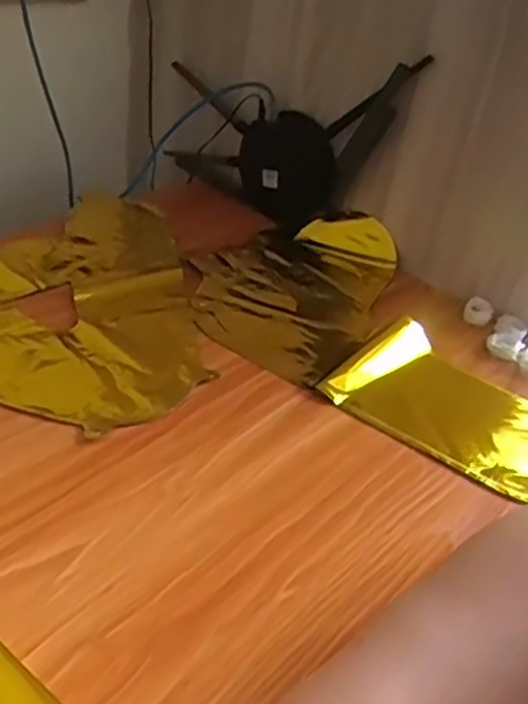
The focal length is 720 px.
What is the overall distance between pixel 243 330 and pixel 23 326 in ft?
0.59

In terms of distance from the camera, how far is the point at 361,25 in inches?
27.21

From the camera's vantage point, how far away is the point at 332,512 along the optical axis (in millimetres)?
461

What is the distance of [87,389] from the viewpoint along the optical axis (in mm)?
525

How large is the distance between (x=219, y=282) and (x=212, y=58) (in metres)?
0.30

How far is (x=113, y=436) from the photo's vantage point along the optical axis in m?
0.48

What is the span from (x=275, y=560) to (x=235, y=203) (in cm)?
50.6

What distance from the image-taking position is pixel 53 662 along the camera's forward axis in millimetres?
354

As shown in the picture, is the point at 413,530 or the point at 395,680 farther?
the point at 413,530

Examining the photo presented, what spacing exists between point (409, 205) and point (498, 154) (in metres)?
0.11

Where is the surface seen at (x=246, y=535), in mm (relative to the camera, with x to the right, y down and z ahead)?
(-10, 108, 427)

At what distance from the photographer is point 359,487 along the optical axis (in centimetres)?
48.6

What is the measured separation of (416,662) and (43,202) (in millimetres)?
891

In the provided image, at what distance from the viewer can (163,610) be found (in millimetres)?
378

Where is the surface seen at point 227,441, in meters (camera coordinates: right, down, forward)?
(-0.026, 0.062, 0.500)

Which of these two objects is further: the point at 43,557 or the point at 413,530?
the point at 413,530

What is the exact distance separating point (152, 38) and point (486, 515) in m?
0.66

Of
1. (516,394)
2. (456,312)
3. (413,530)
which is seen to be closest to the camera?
(413,530)

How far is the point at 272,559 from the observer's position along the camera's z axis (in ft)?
1.37

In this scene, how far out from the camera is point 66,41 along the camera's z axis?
818 mm

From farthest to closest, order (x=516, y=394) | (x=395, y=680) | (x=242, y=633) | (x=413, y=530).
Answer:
(x=516, y=394) > (x=413, y=530) > (x=242, y=633) > (x=395, y=680)

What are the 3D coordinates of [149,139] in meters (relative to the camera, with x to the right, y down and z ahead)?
(-0.146, -0.269, 0.904)

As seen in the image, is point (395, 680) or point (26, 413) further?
point (26, 413)
